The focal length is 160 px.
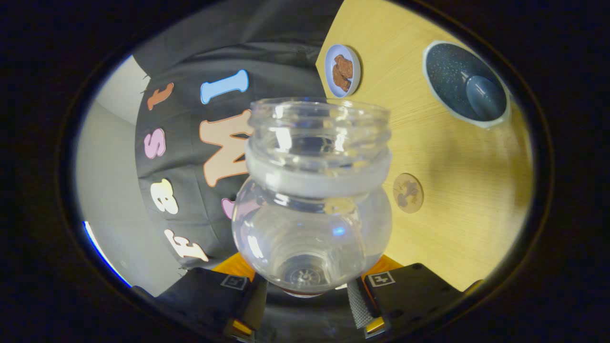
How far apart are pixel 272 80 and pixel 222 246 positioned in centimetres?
107.2

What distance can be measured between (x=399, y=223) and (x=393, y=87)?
357 millimetres

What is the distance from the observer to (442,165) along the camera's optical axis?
0.186 m

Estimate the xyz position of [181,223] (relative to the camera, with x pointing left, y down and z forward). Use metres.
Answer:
(0.782, 0.322, 0.682)

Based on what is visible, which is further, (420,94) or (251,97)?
(251,97)

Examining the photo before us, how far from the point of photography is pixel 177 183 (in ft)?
2.118

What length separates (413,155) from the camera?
0.251 metres

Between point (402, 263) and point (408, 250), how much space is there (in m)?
0.060

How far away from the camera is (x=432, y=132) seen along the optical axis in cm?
18.9

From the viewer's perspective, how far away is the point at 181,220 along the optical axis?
68.0 centimetres

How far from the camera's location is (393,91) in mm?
241

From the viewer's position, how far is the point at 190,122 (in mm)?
615

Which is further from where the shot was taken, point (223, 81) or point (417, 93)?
point (223, 81)

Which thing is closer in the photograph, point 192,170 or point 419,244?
point 419,244

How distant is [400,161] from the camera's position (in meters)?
0.294

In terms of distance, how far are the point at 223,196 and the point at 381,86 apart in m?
0.804

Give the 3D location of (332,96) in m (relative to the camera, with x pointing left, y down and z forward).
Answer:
(-0.090, -0.356, 0.518)

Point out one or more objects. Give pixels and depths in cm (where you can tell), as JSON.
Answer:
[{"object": "small round wooden coaster", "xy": [408, 192], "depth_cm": 28.3}, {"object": "small white plate", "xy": [342, 70], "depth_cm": 33.3}, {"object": "wooden table", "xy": [467, 190]}, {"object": "dark blue cup", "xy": [466, 85]}, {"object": "clear plastic bottle", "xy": [312, 205]}]
